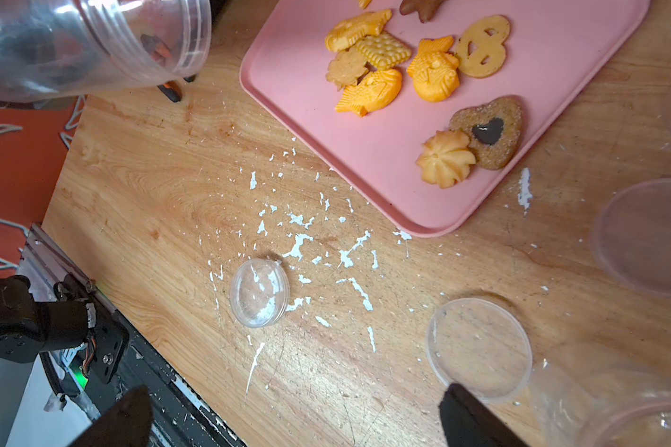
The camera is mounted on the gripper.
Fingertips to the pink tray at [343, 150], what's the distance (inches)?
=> About 9.8 inches.
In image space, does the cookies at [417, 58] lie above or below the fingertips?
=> Above.
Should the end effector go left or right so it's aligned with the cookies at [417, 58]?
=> Right.
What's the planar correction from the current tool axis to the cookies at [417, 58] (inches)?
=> Right 4.0 inches, up 3.3 inches.
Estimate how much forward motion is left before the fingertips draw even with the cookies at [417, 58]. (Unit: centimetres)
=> About 24.5 centimetres.
